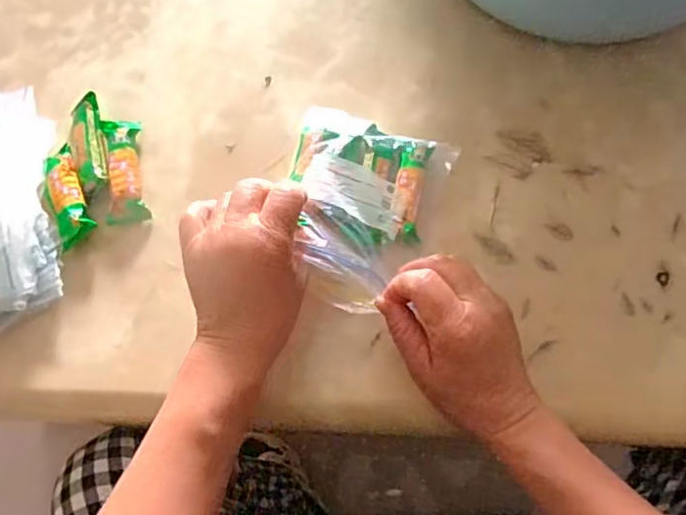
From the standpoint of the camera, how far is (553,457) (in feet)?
1.075

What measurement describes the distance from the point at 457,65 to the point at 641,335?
262 millimetres

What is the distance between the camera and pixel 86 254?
17.13 inches

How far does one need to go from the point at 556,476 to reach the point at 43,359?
362 millimetres

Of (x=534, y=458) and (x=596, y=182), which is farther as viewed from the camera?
(x=596, y=182)

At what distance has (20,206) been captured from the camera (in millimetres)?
413

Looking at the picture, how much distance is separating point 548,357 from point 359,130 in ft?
0.716

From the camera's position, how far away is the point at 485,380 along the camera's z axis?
33.2 cm

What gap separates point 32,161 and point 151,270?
0.125 meters

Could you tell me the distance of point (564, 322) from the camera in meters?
0.402

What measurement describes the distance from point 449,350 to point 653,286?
0.587 ft

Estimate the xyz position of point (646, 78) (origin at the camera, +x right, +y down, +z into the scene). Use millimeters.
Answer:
(250, -147, 460)

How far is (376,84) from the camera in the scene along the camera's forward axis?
1.578 feet

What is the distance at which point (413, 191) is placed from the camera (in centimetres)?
41.6

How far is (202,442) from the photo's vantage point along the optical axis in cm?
32.3

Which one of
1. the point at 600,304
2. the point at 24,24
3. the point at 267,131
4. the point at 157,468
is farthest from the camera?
the point at 24,24

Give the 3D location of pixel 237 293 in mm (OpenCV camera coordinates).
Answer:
(-64, 22, 341)

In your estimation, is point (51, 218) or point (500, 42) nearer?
point (51, 218)

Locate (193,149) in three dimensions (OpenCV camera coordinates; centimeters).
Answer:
(-12.3, -8.9, 46.4)

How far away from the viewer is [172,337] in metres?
0.415

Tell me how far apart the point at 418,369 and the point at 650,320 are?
0.583ft

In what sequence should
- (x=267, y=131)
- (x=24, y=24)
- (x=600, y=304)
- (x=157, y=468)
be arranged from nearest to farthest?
(x=157, y=468)
(x=600, y=304)
(x=267, y=131)
(x=24, y=24)
